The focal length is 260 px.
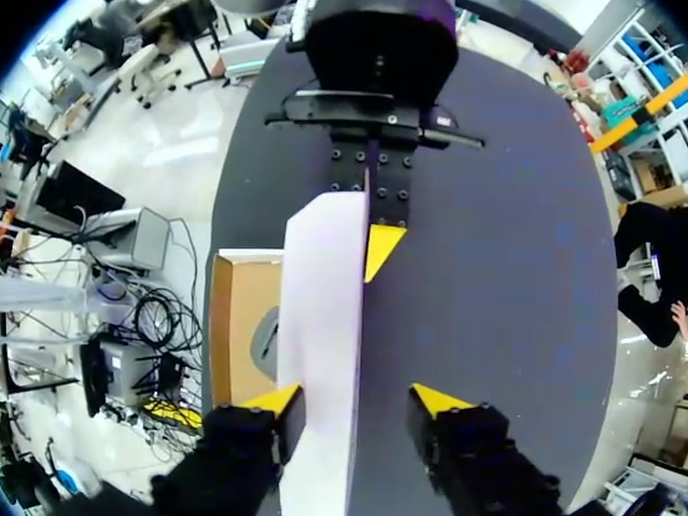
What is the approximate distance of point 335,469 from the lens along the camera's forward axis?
0.347 ft

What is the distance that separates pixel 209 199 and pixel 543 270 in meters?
1.269

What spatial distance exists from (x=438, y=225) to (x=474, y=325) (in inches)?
4.97

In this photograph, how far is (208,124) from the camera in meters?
1.227

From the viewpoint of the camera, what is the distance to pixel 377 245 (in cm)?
14.4

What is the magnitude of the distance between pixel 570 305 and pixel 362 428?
0.351 meters

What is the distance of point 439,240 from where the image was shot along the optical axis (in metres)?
0.292

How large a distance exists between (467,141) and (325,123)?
0.090 metres

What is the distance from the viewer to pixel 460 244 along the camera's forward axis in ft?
0.960

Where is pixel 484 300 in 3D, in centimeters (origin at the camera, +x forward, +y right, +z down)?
(27.9, 16.9, 4.8)

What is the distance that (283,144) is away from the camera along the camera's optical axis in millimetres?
317

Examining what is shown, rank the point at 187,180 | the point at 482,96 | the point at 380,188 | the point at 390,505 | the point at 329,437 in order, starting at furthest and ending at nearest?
the point at 187,180 → the point at 482,96 → the point at 390,505 → the point at 380,188 → the point at 329,437

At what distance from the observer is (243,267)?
10.85 inches

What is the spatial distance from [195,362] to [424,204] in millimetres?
998

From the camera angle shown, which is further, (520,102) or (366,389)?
(520,102)

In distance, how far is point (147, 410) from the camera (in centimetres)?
82.7

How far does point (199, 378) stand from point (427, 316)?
97.1 centimetres

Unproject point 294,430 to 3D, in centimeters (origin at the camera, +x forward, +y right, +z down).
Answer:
(9.7, -2.3, 7.7)

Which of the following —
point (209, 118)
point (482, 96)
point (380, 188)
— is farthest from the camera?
point (209, 118)

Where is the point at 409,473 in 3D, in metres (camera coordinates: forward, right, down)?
(0.230, 0.080, 0.260)

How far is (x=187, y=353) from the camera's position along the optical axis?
856 mm

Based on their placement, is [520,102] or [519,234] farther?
[520,102]
